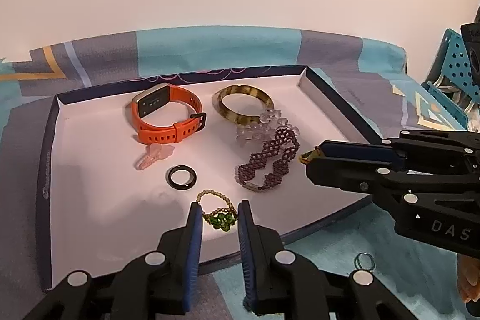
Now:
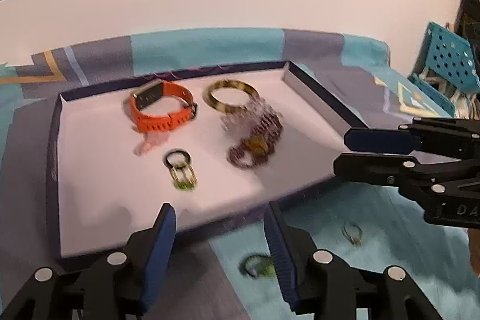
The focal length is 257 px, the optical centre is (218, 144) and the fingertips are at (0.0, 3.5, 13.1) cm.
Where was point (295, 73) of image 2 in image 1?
[312, 79]
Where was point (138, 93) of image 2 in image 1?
[141, 98]
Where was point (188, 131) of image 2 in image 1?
[194, 144]
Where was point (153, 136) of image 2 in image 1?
[156, 149]
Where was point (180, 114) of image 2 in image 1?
[186, 124]
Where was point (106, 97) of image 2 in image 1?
[107, 100]
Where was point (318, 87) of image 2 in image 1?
[334, 95]
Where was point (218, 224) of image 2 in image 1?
[223, 260]
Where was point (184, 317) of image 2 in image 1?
out of view
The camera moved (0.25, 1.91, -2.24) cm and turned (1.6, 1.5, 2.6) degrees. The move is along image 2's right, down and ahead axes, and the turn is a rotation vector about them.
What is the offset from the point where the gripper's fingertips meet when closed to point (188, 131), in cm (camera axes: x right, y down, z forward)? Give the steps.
In image 1: (194, 144)
Lens distortion: small
With the camera's turn undone = (194, 144) rotated by (-1.6, -1.5, -2.6) degrees = (187, 152)
Parallax in y = 152 - 131 = 21 px
Pixels from centre = 152 - 144 = 8 px
Depth = (focal length · move down - pixels from centre · move ahead) / parallax = (257 · 1.91 - 8 · (-2.24)) / 21 = (490.87 - (-17.92)) / 21 = 508.79 / 21 = 24.2 cm
Right of the camera = (x - centre x) · depth / focal length = (188 - 218) · 24.2 / 257 = -2.8 cm
Down from the camera = (y - centre y) · depth / focal length = (131 - 144) · 24.2 / 257 = -1.2 cm
From the fingertips = (right, down, depth) - fingertips = (-2.8, -1.2, 24.2) - (0.0, 3.5, 13.1) = (-2.8, -4.7, 11.1) cm
Would closing now pinch that exact spot? no
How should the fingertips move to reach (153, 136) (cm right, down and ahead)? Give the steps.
In image 1: (156, 149)
Lens distortion: small
With the camera's turn undone = (156, 149) rotated by (-1.6, -1.5, -2.6) degrees = (149, 159)
Parallax in y = 159 - 136 = 23 px
Pixels from centre = 159 - 144 = 15 px
Depth = (focal length · move down - pixels from centre · move ahead) / parallax = (257 · 1.91 - 15 · (-2.24)) / 23 = (490.87 - (-33.6)) / 23 = 524.47 / 23 = 22.8 cm
Right of the camera ≈ -6.0 cm
Down from the camera ≈ -0.7 cm
From the fingertips = (right, down, depth) - fingertips = (-6.0, -0.7, 22.8) - (0.0, 3.5, 13.1) = (-6.0, -4.2, 9.7) cm
Would closing now pinch that exact spot? no
